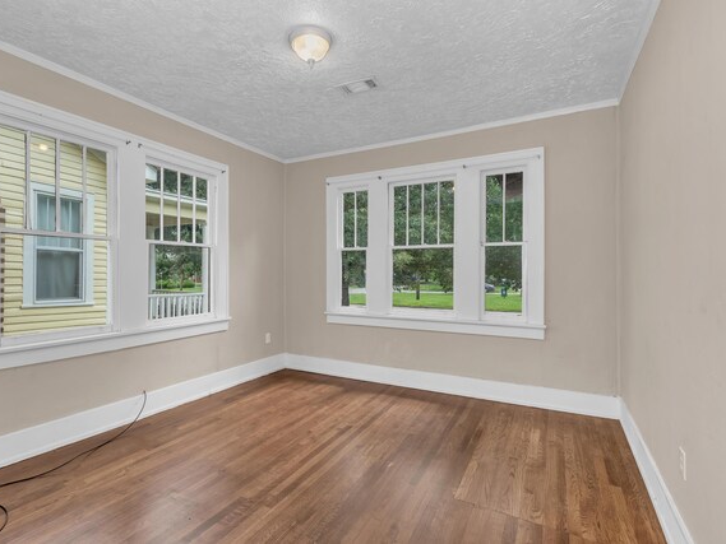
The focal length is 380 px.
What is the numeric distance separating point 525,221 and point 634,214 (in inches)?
43.7

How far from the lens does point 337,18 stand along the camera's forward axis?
2320 millimetres

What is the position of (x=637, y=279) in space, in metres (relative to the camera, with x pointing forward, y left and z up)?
(2.78, -1.94, -0.05)

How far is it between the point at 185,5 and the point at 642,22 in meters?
2.74

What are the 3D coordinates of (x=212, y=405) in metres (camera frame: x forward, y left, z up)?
(3.69, 1.47, -1.31)

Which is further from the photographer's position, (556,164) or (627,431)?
(556,164)

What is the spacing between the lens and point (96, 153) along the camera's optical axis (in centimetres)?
316

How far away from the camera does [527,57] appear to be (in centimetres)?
279

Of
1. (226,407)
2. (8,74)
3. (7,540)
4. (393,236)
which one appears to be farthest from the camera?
(393,236)

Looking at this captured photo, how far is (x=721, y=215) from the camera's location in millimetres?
1456

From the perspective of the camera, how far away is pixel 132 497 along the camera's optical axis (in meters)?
2.18

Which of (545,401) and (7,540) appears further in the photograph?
(545,401)

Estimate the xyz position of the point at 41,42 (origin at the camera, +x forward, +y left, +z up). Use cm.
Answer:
(249, 215, 154)

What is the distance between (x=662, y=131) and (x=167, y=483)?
353 cm

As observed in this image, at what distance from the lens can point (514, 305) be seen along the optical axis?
13.1ft

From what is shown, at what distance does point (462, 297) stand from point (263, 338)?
8.13ft

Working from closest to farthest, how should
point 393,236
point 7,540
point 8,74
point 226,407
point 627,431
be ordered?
1. point 7,540
2. point 8,74
3. point 627,431
4. point 226,407
5. point 393,236

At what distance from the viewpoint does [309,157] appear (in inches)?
197

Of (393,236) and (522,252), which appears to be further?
(393,236)

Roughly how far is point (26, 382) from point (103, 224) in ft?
4.38

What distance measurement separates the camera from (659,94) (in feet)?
7.26

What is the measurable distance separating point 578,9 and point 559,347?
2720mm

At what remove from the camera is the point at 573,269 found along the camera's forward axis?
366 centimetres
